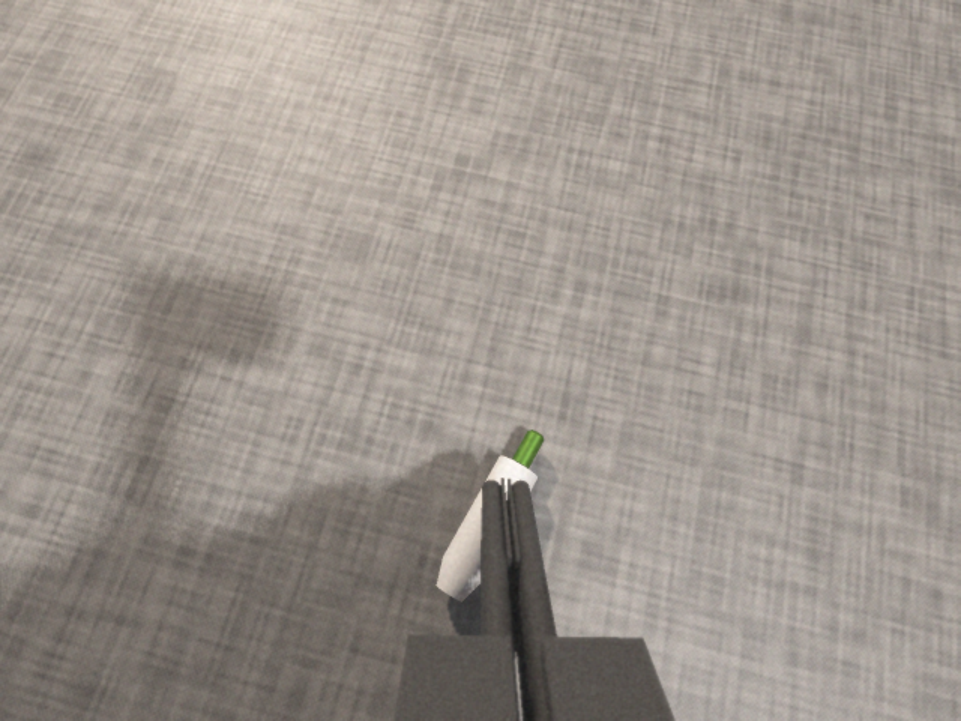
Prompt: Gripper frame: the plug's up/down offset from the tool axis? Roughly is fine.
Response: Down 1cm

Prompt: What's the approach distance from the fingertips to the surface at [335, 176]? Roughly is fine.
Response: ~8cm

Prompt: Which way is the plug from the fingertips, left or right, and how far? Roughly is fine.
Response: Left 1cm

